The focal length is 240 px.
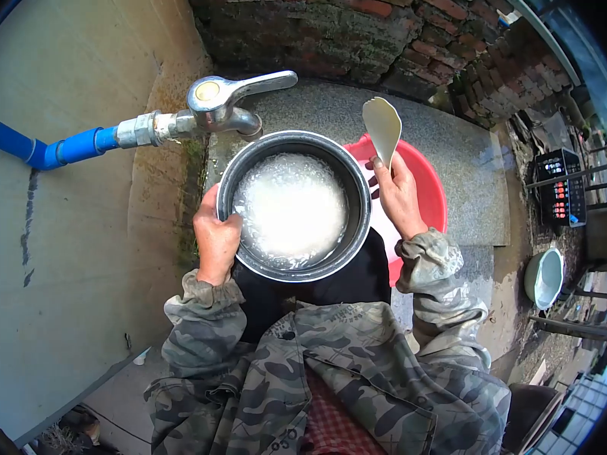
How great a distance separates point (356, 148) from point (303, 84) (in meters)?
0.38

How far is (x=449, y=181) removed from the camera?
82.1cm

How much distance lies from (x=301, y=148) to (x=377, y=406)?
0.41 metres

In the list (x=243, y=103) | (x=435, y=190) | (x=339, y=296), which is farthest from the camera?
(x=243, y=103)

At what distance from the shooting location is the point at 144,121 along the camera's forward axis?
134 mm

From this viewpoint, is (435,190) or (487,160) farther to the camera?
(487,160)

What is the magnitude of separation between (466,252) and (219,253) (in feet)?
3.15

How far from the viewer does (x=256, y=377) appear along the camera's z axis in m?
0.24

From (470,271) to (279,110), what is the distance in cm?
98.9

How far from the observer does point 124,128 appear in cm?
13.0

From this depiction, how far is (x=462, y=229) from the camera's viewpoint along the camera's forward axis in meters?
0.82

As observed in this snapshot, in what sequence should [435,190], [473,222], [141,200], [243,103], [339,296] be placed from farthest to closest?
[473,222] > [243,103] > [435,190] > [339,296] > [141,200]

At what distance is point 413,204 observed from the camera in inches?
11.59

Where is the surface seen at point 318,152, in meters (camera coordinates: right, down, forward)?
(0.029, -0.138, 0.419)

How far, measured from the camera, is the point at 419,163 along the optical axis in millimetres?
628

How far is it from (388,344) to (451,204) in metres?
0.76

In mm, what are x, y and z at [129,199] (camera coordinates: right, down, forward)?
(-287, -49, 308)

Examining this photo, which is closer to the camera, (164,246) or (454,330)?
(454,330)

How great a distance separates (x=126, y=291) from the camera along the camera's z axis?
286mm

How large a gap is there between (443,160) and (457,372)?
87.0 centimetres

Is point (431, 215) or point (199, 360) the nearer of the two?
point (199, 360)

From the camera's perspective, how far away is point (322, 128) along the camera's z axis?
748 mm

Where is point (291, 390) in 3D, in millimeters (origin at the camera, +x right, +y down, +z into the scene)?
(-11, 190, 225)
